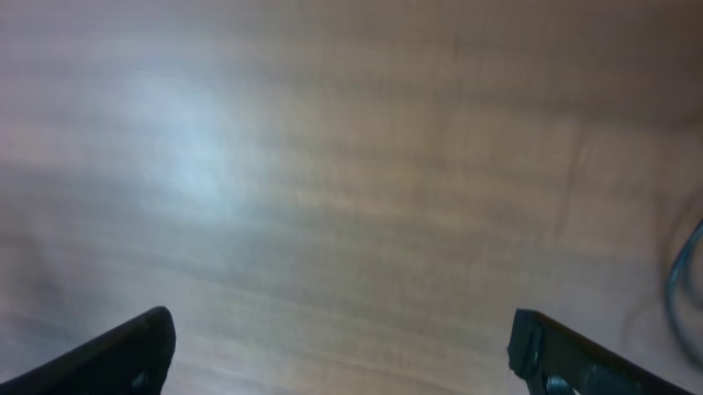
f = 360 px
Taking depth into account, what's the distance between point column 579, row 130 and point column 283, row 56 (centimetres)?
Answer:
That's roughly 25.6 cm.
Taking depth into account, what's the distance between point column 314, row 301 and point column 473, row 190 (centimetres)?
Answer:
That's roughly 16.0 cm.
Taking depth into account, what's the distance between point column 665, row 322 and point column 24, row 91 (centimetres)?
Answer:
That's roughly 62.0 cm.
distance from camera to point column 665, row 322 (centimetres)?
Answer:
I'd say 25.4 cm.
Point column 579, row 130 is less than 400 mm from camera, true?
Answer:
Yes.
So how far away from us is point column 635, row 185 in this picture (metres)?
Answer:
About 0.264 m.
